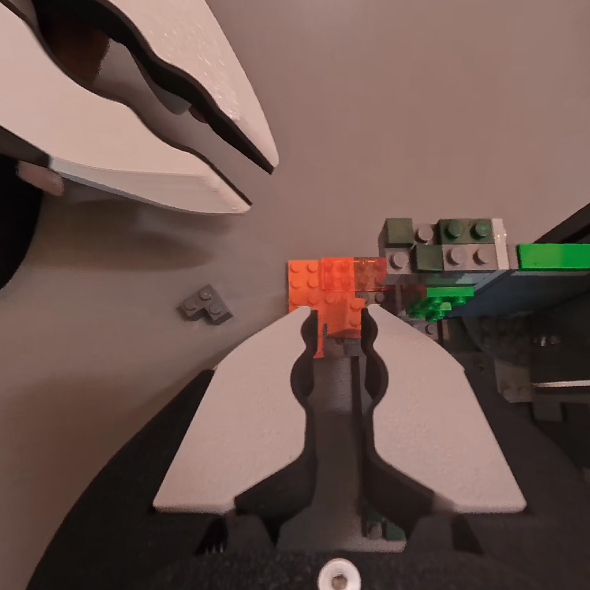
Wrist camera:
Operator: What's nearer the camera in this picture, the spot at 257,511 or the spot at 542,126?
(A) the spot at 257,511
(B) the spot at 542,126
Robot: A
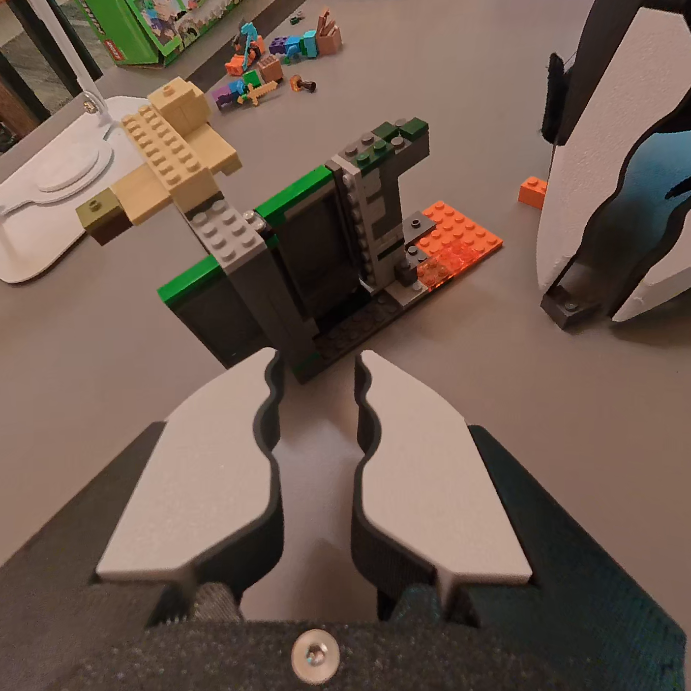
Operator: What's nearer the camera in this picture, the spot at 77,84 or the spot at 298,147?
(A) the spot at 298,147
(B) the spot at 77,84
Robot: A
